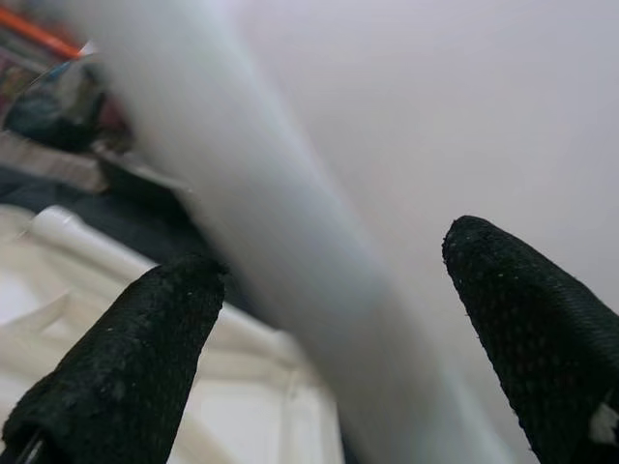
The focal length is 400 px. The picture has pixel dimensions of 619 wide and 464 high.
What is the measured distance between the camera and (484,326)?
8.3cm

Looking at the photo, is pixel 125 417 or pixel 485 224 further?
pixel 485 224

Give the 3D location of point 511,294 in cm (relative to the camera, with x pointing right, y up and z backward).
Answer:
(3.7, -1.2, -7.4)

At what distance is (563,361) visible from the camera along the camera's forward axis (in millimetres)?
62

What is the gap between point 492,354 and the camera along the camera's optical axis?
0.08 m

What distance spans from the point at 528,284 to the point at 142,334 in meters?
0.07

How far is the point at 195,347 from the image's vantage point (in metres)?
0.09

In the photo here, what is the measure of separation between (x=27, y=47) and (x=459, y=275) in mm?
1274

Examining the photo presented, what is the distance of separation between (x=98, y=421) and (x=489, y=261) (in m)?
0.07

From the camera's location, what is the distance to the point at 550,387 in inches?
2.52

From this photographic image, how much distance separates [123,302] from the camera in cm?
7.4

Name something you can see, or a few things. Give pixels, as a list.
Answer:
- leg (270, 223)

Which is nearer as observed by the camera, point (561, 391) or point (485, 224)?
point (561, 391)

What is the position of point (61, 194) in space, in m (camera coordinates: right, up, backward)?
(-0.506, 0.074, -0.781)

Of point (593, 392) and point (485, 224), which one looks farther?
point (485, 224)

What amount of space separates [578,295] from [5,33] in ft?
4.28

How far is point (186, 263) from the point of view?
89 millimetres

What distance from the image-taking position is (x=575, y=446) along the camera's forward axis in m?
0.06
